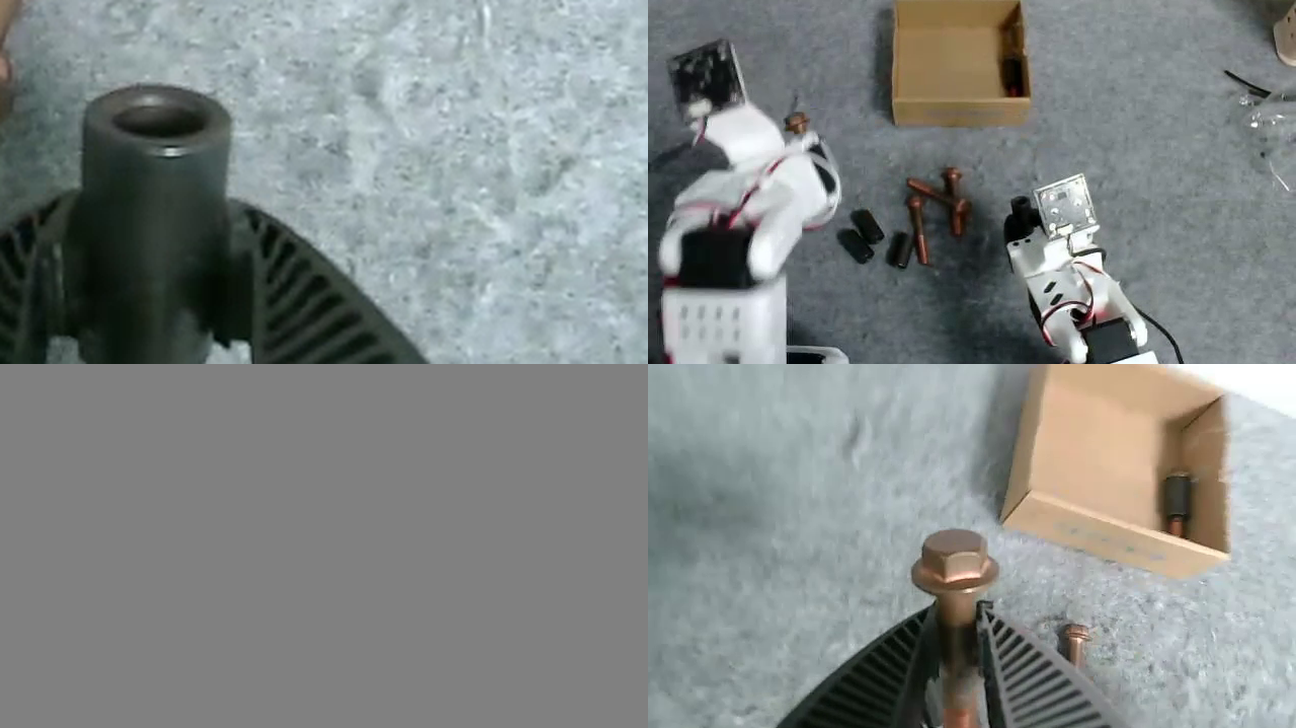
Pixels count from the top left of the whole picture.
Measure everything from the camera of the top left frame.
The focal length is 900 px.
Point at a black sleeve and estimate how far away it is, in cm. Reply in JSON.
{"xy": [155, 158], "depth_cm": 11.1}
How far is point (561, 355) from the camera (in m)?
0.185
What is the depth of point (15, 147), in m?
0.202
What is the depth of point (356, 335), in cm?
9.9
